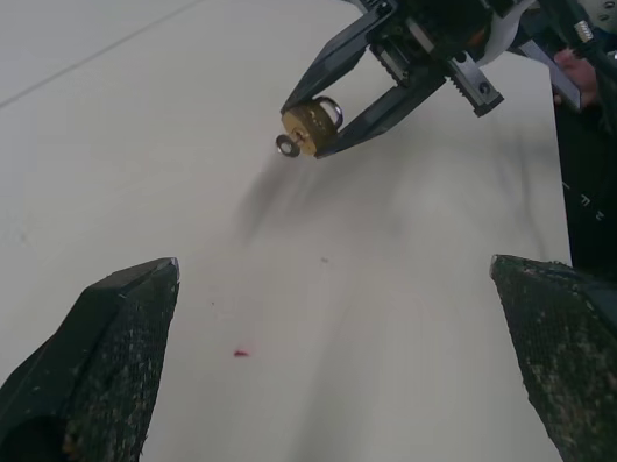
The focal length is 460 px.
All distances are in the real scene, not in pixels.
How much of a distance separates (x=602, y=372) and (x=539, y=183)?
1.010 ft

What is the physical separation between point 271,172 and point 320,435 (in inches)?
6.25

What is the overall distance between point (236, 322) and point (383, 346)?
0.069 metres

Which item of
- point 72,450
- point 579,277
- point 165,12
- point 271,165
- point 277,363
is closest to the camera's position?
point 72,450

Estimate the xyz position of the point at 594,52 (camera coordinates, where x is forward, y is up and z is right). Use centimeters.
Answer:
(22.3, 8.6, 13.8)

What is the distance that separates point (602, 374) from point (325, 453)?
134mm

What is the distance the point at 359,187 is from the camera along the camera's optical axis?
29.3 cm

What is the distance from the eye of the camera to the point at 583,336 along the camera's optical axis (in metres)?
0.071

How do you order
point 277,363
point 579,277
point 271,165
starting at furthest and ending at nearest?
1. point 271,165
2. point 277,363
3. point 579,277

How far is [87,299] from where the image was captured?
7.1 centimetres

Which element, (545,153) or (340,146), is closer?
(340,146)

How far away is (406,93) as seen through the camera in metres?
0.235

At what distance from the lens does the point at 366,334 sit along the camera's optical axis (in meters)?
0.220

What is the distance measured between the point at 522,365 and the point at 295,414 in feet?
0.376

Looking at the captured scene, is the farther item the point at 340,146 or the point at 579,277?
the point at 340,146

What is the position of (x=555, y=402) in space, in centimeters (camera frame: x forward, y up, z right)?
(7.9, -2.9, 4.2)

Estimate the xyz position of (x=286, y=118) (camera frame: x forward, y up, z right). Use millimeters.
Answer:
(240, 59, -11)

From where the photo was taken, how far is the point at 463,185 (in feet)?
1.053

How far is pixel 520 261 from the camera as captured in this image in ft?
0.328

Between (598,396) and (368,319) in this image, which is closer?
(598,396)

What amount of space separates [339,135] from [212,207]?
0.262ft

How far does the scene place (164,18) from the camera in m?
0.420

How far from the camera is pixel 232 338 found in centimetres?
20.2
